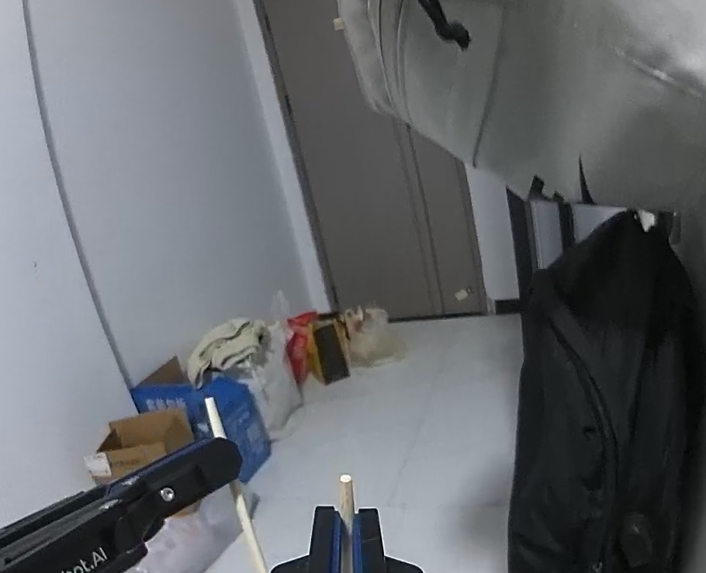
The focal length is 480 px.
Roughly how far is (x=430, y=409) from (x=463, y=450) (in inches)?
10.77

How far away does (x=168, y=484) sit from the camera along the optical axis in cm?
15.0

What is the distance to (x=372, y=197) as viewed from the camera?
237.5cm

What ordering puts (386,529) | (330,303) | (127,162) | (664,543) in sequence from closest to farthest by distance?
1. (664,543)
2. (386,529)
3. (127,162)
4. (330,303)

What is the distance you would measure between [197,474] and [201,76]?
6.738 feet

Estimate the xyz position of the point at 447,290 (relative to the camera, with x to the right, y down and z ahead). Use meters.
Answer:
(0.472, 0.012, 2.394)

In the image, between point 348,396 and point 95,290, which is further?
point 348,396

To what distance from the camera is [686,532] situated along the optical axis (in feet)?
0.939

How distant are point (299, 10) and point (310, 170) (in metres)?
0.878

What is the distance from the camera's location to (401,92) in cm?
25.6

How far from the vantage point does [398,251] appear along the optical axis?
2.420 meters

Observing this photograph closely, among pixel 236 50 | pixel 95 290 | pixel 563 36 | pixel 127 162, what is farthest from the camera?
pixel 236 50

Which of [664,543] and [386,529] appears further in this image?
[386,529]

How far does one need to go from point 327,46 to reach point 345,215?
2.938 feet

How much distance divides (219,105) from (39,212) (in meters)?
1.099

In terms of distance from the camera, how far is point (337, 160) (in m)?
2.375

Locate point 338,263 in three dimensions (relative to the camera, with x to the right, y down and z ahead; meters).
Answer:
(-0.075, -0.124, 2.543)

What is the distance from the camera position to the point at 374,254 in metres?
2.467

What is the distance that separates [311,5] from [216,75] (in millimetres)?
649

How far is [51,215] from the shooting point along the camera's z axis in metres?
1.120

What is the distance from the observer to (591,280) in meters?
0.318

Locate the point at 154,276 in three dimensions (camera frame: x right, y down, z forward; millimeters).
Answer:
(-648, -56, 1494)

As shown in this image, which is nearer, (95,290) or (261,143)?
(95,290)
